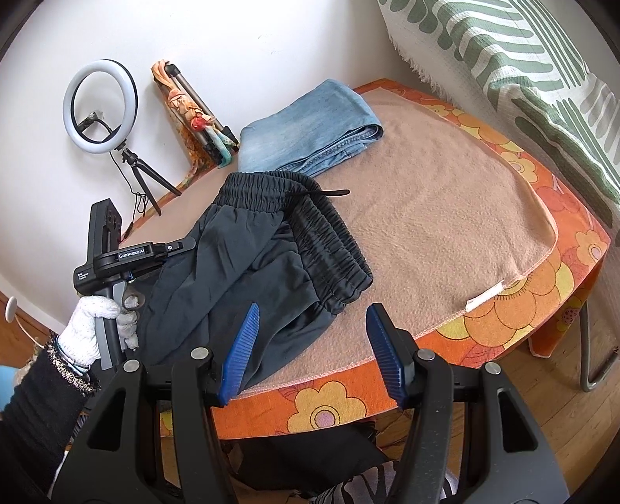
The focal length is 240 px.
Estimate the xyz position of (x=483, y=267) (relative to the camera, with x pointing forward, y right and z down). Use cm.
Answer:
(18.1, 16.1, 1.5)

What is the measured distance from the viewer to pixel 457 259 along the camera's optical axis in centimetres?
19.9

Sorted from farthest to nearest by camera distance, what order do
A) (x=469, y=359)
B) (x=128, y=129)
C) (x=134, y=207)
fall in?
(x=134, y=207) > (x=128, y=129) > (x=469, y=359)

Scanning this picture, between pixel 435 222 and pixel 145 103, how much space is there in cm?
71.2

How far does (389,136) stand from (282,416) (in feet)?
1.335

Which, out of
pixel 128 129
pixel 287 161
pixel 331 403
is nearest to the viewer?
pixel 331 403

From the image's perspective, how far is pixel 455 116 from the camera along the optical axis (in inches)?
12.65

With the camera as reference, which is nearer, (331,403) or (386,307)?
(331,403)

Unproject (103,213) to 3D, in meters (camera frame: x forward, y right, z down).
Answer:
(0.218, -0.260, -0.046)

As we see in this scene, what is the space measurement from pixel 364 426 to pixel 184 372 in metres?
0.465

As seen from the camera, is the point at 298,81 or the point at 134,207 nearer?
the point at 298,81

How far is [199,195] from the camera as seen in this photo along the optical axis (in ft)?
1.670

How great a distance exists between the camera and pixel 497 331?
0.147 m

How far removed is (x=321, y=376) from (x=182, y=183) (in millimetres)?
610

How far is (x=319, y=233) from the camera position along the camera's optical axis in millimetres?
248

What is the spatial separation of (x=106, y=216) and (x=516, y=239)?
0.466 m

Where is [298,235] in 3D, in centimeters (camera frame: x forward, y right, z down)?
(26.4, -1.3, -1.8)

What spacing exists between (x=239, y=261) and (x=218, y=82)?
507 mm

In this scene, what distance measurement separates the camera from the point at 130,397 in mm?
50

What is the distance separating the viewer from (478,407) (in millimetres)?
50

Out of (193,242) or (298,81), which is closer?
(193,242)

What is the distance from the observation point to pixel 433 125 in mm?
324

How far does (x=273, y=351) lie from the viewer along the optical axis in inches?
8.18
